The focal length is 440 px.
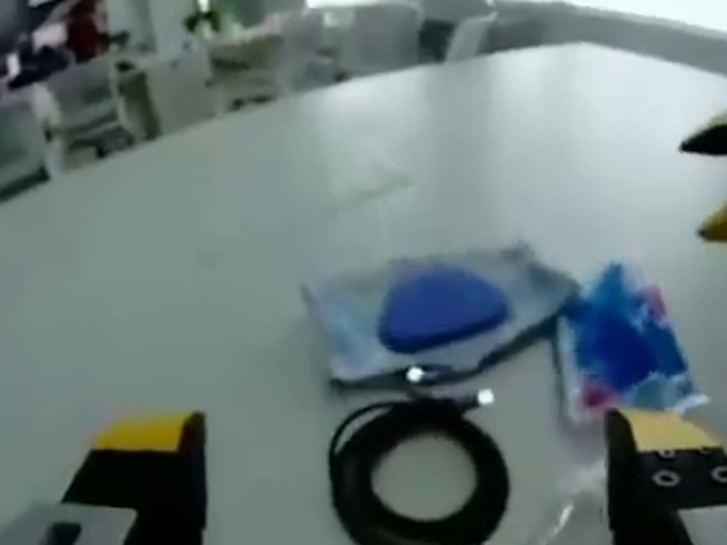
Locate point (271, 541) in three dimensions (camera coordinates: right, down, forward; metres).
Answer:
(-0.057, 0.161, 0.224)

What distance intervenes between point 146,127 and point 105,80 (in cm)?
53.5

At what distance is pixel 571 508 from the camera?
0.215 m

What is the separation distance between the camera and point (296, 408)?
308mm

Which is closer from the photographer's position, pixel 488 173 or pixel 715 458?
pixel 715 458

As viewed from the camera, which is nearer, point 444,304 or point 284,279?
point 444,304

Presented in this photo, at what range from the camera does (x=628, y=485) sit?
0.241 feet

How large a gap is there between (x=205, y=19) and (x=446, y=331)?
333.1 centimetres

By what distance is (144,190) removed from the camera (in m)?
0.673

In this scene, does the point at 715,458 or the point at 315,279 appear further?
the point at 315,279

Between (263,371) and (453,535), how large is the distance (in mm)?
192

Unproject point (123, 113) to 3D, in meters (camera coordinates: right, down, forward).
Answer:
(-1.637, -1.016, 2.523)

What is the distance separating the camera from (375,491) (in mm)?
248

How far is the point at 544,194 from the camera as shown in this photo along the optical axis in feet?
1.719

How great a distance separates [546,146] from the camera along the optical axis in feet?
2.148

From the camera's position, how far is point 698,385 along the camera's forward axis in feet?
0.852

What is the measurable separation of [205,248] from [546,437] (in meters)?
0.411

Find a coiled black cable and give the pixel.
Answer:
(419, 481)

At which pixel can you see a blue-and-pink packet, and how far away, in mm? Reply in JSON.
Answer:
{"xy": [619, 348], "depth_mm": 283}
